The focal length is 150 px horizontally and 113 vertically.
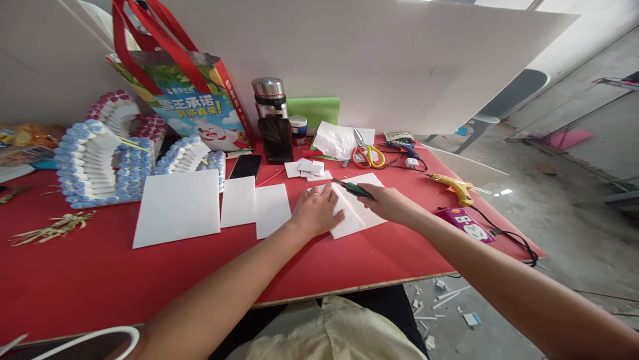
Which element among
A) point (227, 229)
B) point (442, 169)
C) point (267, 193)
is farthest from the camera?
point (442, 169)

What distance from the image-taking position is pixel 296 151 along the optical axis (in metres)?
0.522

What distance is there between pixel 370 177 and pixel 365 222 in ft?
0.596

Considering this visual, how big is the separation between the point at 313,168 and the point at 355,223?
0.724 feet

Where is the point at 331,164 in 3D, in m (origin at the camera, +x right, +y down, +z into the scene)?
(0.042, -0.068, 0.491)

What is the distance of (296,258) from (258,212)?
14.9cm

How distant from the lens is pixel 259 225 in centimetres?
33.2

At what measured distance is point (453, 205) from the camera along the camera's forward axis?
0.403 metres

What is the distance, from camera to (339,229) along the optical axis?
32.9cm

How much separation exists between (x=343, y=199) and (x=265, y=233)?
202 millimetres

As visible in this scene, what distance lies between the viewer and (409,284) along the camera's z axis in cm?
84.6

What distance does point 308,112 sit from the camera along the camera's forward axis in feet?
1.525

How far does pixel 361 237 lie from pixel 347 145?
35.6 centimetres

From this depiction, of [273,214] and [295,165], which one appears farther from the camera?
[295,165]

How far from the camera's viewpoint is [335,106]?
431 mm

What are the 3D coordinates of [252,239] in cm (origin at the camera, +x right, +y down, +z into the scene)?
(-13.1, 15.7, 31.1)

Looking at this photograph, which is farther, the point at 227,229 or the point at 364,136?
the point at 364,136

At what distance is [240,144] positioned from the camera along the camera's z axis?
1.528 feet

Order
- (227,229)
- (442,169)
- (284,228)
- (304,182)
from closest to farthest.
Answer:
(284,228), (227,229), (304,182), (442,169)

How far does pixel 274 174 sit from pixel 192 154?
0.203 m

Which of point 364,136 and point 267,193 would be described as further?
point 364,136

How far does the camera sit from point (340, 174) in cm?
45.8

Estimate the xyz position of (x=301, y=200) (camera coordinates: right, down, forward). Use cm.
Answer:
(-3.6, 5.7, 32.5)
